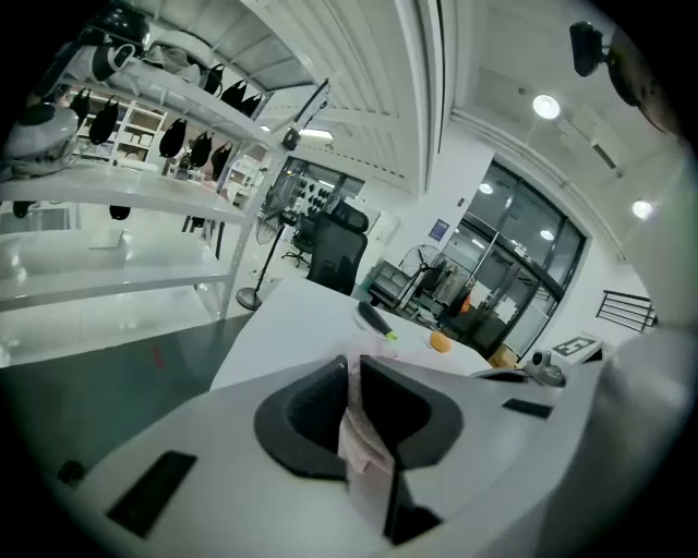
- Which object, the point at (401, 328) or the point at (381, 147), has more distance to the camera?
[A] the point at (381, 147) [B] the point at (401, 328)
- [A]
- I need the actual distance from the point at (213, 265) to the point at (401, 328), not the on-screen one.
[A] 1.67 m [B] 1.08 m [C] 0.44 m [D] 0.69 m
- [B]
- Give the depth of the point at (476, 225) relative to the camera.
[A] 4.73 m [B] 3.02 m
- [B]
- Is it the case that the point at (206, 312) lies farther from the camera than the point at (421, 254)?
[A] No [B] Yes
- [A]
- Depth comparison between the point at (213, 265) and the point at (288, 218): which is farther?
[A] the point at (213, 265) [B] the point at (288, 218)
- [B]
